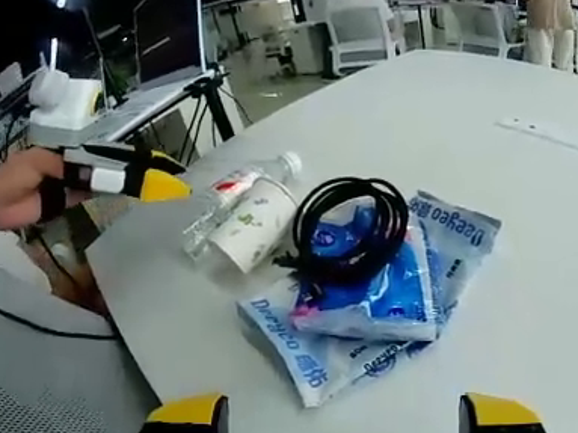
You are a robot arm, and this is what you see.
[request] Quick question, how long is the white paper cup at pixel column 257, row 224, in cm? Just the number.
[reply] 8.4
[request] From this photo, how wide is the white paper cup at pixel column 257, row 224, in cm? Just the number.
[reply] 5.1
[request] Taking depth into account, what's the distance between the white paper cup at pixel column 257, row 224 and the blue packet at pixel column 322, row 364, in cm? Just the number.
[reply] 13.7
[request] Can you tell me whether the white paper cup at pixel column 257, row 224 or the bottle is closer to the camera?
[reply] white paper cup
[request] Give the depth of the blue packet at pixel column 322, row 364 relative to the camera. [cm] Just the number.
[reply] 21.2
